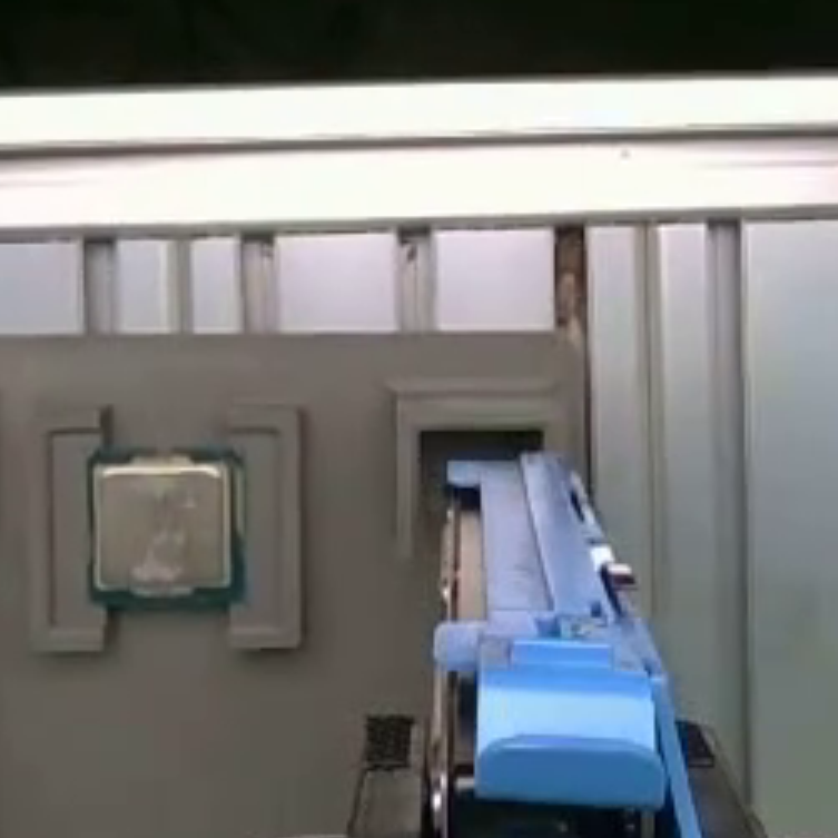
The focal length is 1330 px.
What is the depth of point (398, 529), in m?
0.326
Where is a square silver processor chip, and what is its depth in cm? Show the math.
Location: (158, 509)
Edge pixels: (165, 455), (165, 602)
Span in the image = 602 - 455 = 147 px
True span: about 3.6 cm
Depth = focal length * true span / span in the image = 1330 * 3.6 / 147 = 32.6 cm
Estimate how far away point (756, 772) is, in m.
0.345
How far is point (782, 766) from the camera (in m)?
0.345
